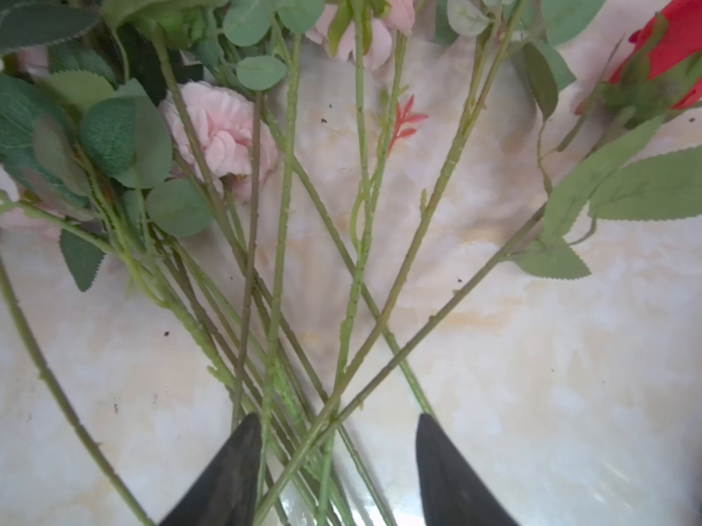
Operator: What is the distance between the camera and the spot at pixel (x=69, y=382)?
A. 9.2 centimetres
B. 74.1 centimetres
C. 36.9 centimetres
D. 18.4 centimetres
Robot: D
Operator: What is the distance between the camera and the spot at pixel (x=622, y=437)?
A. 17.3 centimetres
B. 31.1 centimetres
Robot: A
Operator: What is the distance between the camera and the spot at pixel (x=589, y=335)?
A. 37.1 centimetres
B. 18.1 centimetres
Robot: B
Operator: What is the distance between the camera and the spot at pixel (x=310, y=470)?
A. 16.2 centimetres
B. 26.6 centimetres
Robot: A
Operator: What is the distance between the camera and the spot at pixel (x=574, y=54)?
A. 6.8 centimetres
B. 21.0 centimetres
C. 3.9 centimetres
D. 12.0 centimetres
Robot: B
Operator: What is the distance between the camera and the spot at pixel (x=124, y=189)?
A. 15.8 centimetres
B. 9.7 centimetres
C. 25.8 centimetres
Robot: A
